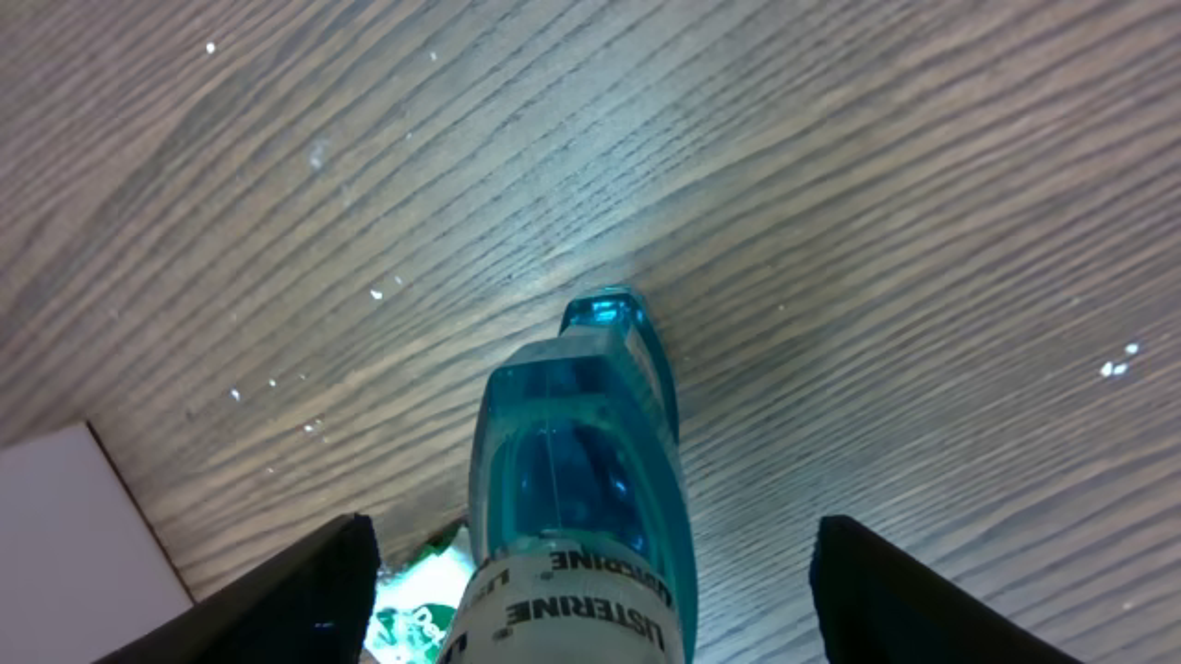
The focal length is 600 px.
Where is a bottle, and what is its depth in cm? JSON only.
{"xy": [580, 596], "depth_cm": 6.6}
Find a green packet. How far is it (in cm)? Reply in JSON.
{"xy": [419, 591], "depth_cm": 21.8}
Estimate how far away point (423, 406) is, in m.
0.24
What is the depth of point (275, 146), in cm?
22.6
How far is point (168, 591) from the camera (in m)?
0.25
